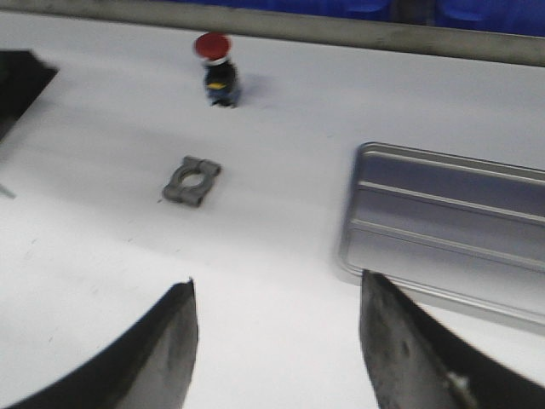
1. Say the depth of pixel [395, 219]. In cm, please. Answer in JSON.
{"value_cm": 38}
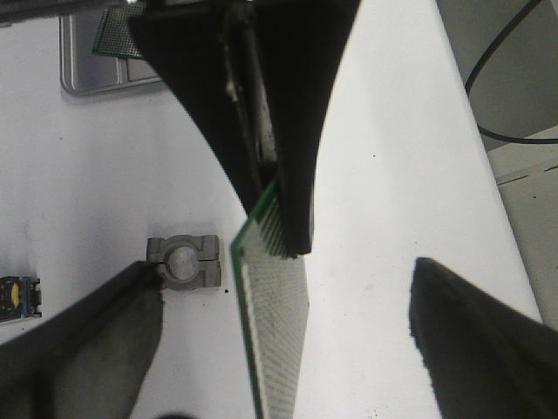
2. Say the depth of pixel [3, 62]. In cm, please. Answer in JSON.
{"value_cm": 38}
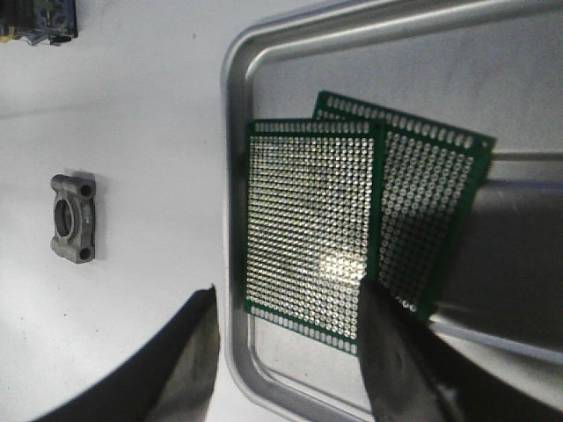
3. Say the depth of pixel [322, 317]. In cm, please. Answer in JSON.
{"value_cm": 16}
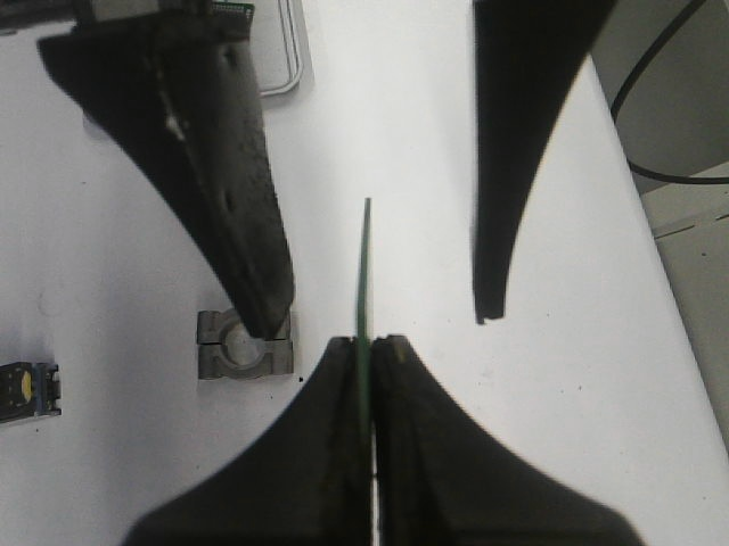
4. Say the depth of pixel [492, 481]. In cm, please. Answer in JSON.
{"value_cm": 7}
